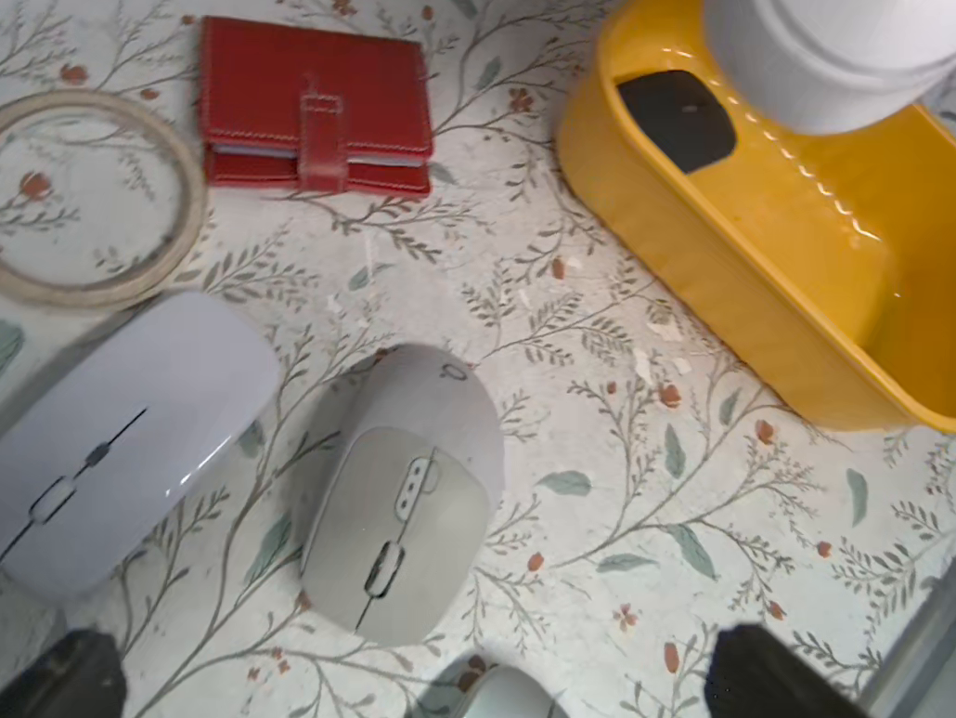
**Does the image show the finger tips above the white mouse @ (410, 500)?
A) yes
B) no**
B

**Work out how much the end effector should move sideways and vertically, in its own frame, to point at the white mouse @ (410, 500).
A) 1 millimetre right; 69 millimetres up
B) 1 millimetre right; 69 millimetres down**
B

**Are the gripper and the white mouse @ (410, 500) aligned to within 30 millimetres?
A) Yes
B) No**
B

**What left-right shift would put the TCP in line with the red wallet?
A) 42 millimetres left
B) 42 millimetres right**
A

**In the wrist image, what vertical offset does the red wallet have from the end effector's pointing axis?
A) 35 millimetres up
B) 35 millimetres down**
A

